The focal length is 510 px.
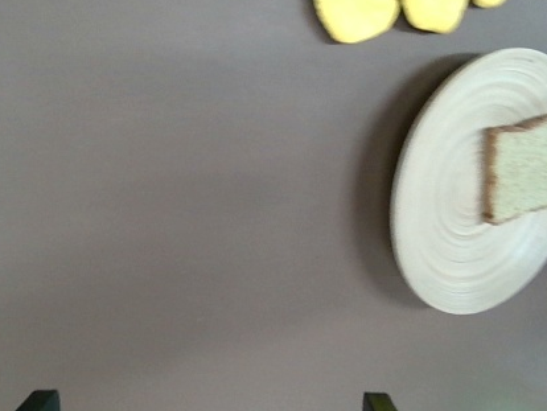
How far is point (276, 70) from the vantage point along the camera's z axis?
466mm

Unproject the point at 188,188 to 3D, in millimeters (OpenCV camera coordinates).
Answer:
(-76, -15, 452)

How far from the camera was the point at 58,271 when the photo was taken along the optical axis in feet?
1.351

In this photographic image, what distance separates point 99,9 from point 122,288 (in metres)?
0.229

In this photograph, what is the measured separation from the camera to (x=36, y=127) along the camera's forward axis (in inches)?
14.92

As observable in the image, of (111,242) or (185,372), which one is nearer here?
(111,242)

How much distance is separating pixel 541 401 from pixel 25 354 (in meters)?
0.790

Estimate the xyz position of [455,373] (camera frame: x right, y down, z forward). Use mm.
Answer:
(248, 231, 705)

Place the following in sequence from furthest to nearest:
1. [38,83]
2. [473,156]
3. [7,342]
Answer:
1. [473,156]
2. [7,342]
3. [38,83]

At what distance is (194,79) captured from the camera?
431mm

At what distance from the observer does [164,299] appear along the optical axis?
18.32 inches

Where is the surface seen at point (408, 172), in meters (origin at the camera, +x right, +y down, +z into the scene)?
(0.138, -0.033, 0.537)

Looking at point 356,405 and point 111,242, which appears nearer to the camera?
point 111,242

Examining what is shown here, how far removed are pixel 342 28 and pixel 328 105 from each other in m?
0.070

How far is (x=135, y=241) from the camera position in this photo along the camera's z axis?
17.26 inches

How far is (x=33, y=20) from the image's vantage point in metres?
0.362

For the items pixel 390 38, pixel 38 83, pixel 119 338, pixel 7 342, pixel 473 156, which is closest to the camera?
pixel 38 83

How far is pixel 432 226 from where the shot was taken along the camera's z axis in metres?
0.584

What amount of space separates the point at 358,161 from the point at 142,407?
1.074ft

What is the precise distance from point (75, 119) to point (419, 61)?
34.8 centimetres

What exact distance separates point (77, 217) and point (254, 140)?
0.558ft

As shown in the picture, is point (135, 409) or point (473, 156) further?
point (473, 156)

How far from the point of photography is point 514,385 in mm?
785
